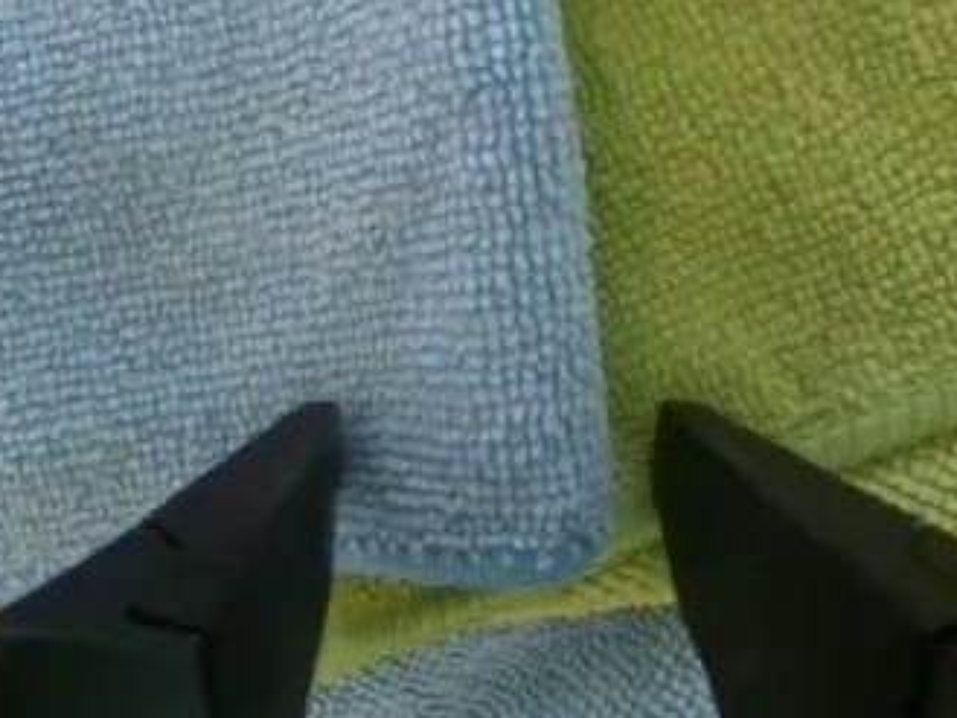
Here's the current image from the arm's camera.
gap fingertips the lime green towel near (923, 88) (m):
0.059
